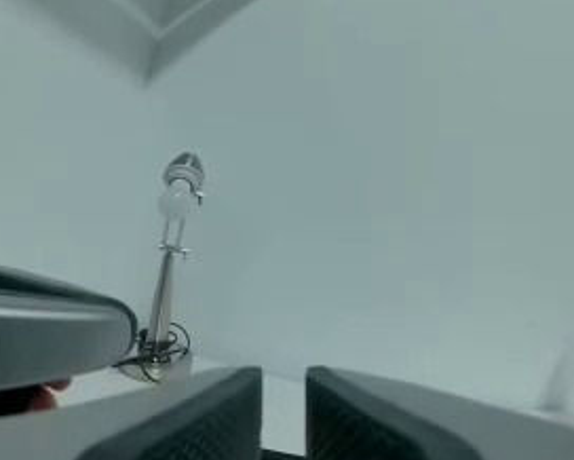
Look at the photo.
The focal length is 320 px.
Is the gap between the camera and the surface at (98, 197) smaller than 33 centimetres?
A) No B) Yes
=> A) No
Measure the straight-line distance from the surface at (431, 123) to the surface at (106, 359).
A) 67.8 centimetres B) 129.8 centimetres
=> A) 67.8 centimetres
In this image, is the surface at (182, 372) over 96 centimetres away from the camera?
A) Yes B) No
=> B) No
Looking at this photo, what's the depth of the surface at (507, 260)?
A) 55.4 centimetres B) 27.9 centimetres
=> A) 55.4 centimetres
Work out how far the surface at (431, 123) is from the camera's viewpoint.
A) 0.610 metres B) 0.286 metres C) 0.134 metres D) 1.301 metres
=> A) 0.610 metres
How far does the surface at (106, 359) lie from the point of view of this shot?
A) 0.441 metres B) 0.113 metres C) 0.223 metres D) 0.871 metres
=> B) 0.113 metres
